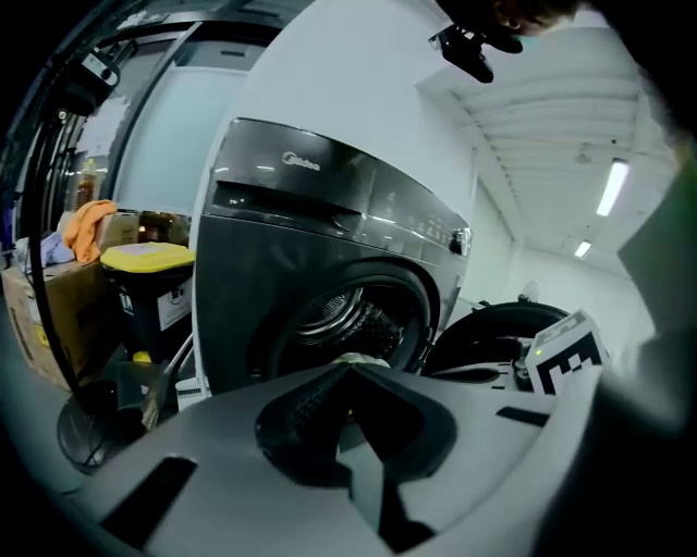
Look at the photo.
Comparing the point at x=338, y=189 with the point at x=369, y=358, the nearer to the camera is the point at x=338, y=189.
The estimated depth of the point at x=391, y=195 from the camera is 22.6 centimetres.
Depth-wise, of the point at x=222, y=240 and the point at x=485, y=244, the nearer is the point at x=222, y=240.
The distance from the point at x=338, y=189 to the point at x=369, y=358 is 45.1 centimetres.
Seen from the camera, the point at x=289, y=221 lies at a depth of 18.3 centimetres.
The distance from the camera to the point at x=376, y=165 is 20.6 centimetres.
